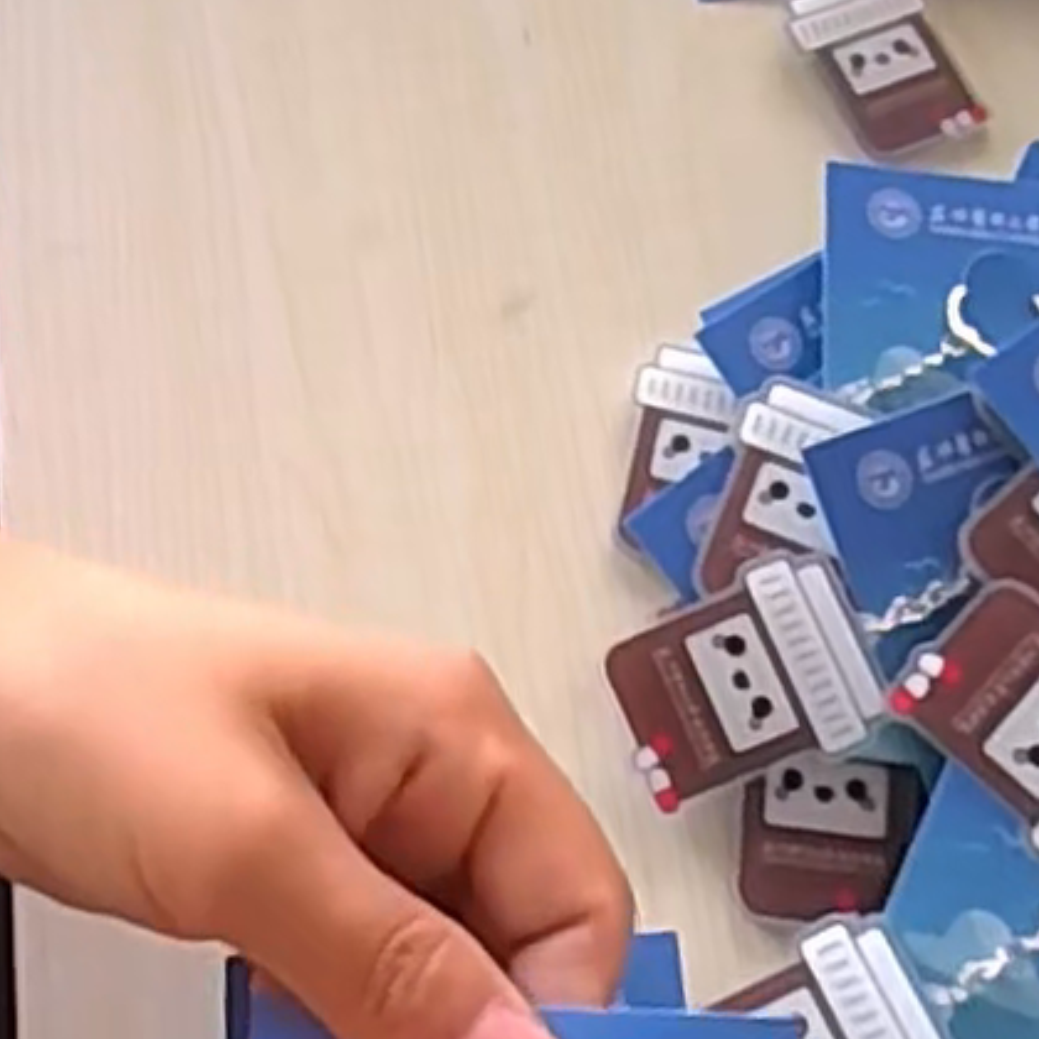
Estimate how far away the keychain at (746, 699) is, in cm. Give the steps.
Edge pixels: (628, 730), (860, 636)
Real span ≈ 5.1 cm
Apparent span = √((860 − 628)² + (730 − 636)²) = 250 px
Focal length ≈ 1560 px
Distance = focal length × real span ÷ apparent span = 1560 × 5.1 ÷ 250 = 31.8 cm
